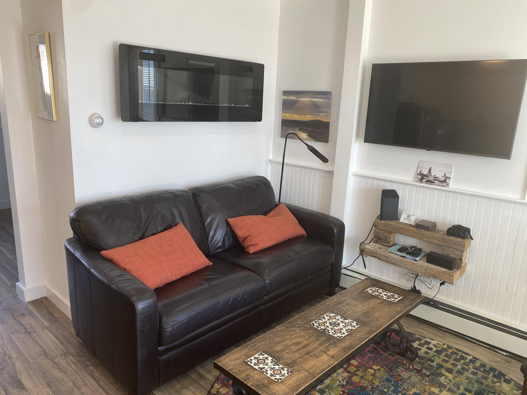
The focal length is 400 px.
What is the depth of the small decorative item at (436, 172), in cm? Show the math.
Opposite edges: (417, 171), (451, 176)
True span ~ 23.7 cm
Span in the image = sqrt((451 - 417)**2 + (176 - 171)**2) = 34 px
Depth = focal length * true span / span in the image = 400 * 23.7 / 34 = 278.8 cm
